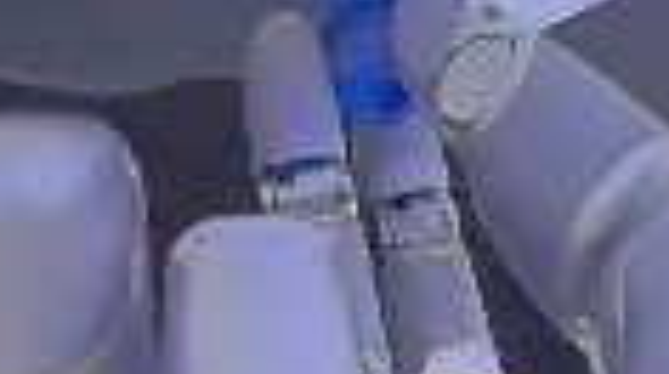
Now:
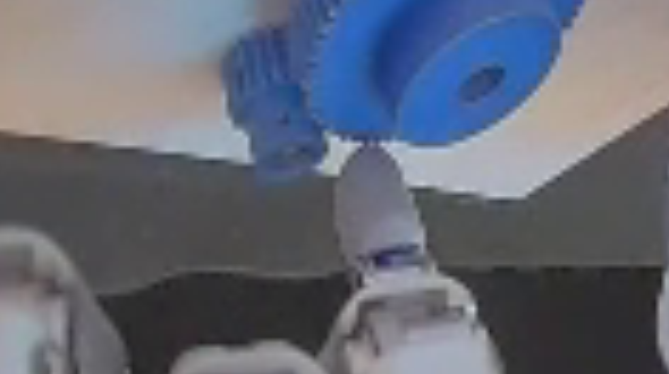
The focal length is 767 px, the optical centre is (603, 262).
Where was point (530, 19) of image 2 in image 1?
moved
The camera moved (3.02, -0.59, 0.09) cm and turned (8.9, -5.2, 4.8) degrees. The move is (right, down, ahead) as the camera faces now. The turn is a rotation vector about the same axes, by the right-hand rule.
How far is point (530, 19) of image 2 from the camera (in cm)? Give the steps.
In image 1: it moved, so can't triangulate
Estimated depth ≈ 13.0 cm
